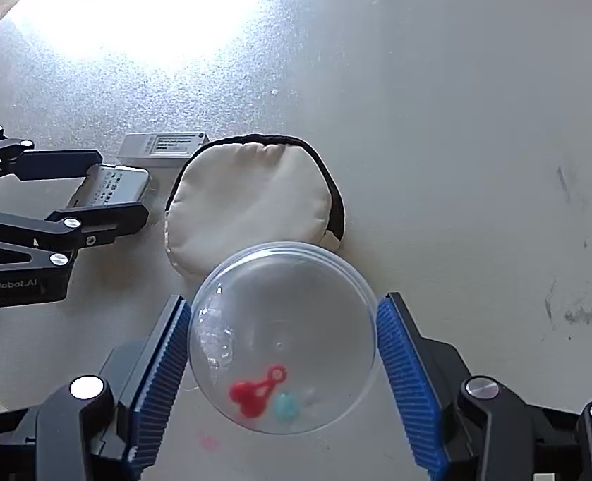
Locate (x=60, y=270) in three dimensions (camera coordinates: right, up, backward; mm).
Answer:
(-92, -14, -153)

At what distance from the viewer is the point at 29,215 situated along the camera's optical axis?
249mm

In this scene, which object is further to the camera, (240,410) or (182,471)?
(182,471)

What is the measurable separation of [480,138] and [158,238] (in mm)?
184

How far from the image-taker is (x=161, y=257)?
0.218 m

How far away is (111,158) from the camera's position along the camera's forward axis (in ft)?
0.848

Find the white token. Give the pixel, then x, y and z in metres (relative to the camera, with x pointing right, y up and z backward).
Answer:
[116, 186], at (-0.100, 0.029, -0.226)

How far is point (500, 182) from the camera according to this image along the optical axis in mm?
206

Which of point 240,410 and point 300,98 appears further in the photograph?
point 300,98

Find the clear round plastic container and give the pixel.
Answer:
(282, 327)

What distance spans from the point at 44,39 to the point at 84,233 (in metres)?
0.316

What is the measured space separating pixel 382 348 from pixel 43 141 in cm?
29.1

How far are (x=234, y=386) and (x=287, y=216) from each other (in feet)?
0.291

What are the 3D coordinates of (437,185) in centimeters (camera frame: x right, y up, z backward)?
(7.2, 2.7, -21.1)

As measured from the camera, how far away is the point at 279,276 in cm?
11.7

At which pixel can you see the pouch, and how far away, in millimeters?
(247,193), 200 millimeters

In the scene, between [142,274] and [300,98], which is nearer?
[142,274]

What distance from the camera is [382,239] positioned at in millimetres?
203

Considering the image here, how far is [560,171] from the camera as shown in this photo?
20.2 cm

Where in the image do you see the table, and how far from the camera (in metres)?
(423,59), 0.254 metres

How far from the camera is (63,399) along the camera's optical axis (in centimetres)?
7.2
